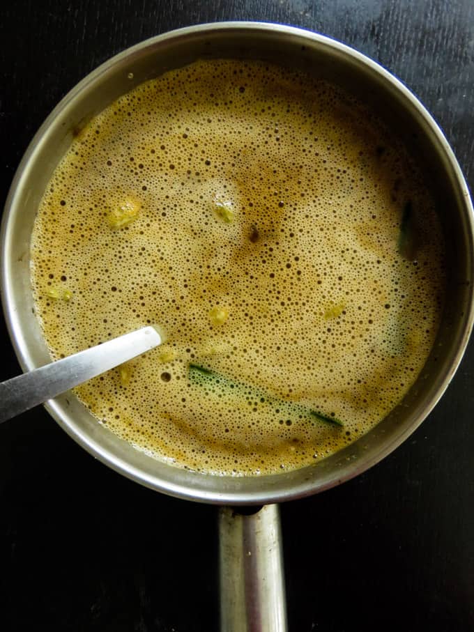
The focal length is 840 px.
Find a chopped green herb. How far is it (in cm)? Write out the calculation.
Location: (253, 397)
Opposite edges: (189, 375), (342, 425)
Apparent span = √((342 − 189)² + (425 − 375)²) = 161 px
Physical span ≈ 6.8 cm
Depth = focal length × physical span ÷ apparent span = 840 × 6.8 ÷ 161 = 35.5 cm
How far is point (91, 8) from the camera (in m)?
0.37
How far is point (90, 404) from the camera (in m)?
0.35
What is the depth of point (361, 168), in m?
0.35
